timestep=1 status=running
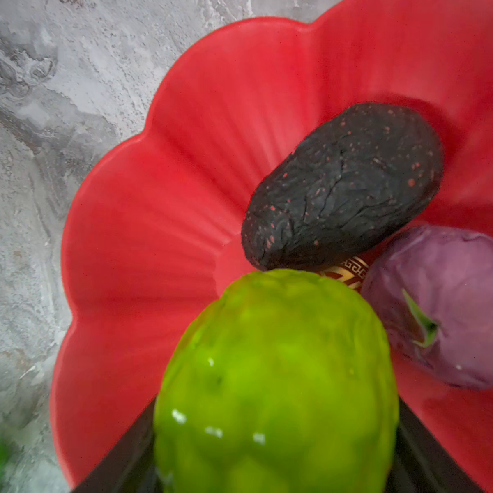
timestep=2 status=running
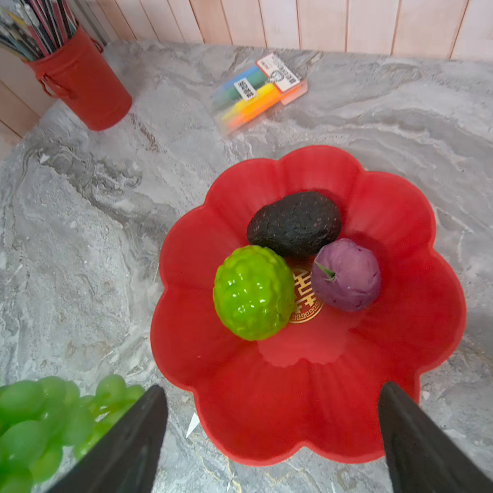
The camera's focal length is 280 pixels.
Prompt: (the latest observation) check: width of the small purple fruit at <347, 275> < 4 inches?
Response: yes

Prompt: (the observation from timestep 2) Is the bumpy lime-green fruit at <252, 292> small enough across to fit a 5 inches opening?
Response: yes

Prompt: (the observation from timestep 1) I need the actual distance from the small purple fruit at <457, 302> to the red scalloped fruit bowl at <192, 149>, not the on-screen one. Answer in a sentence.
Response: The 3D distance between the small purple fruit at <457, 302> and the red scalloped fruit bowl at <192, 149> comes to 5.1 inches.

